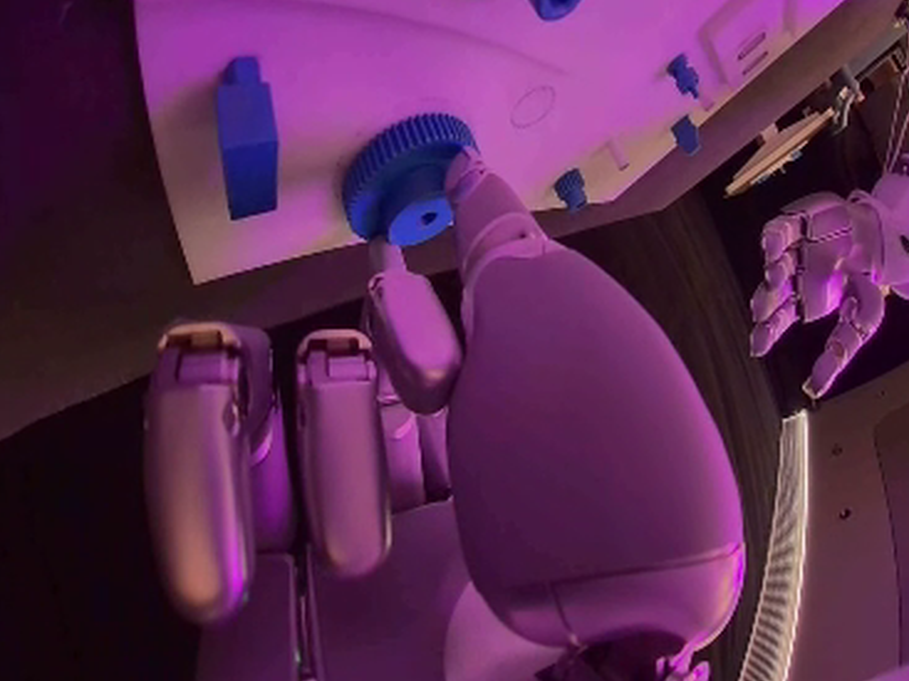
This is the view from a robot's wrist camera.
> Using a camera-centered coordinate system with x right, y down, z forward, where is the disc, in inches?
(-1.0, -1.5, 4.7)
